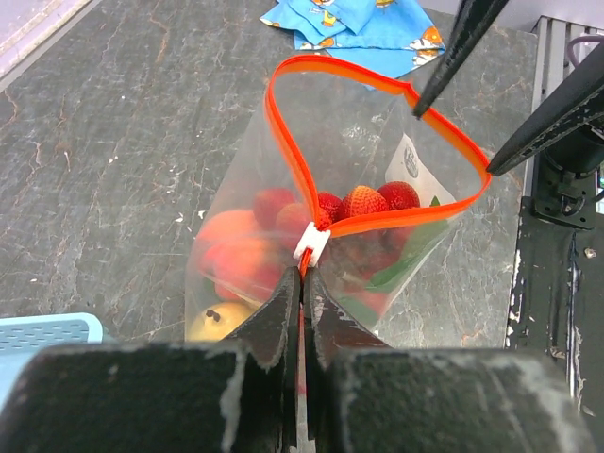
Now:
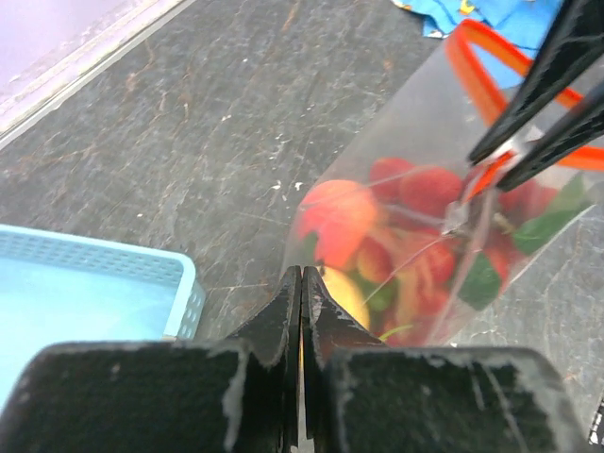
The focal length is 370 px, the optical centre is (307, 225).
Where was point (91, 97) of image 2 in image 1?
out of view
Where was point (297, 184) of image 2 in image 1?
[200, 213]
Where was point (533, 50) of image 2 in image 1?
[393, 50]
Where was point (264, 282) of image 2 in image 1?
[184, 318]
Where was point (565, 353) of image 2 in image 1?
[470, 313]
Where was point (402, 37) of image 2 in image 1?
[276, 53]
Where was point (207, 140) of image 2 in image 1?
[96, 186]
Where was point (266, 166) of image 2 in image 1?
[165, 201]
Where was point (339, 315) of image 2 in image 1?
on the gripper
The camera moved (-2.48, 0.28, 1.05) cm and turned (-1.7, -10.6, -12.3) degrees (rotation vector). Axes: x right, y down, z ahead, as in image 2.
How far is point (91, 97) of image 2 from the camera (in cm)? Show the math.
Match in image 1: out of view, so can't triangulate
Estimated depth: about 50.3 cm
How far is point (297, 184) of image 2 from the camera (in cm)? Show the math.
Match in image 1: (200, 213)
Lens distortion: small
Corrected for the turn = (200, 213) rotated by (1.7, 10.6, 12.3) degrees = (276, 188)
Disparity in x = 276 - 297 = -21 px
Pixels from centre = 276 - 307 = -31 px
Depth = (focal length * move right - pixels from centre * move ahead) / disparity = (370 * (-2.48) - (-31) * 1.05) / (-21) = (-917.6 - (-32.55)) / (-21) = -885.05 / (-21) = 42.1 cm
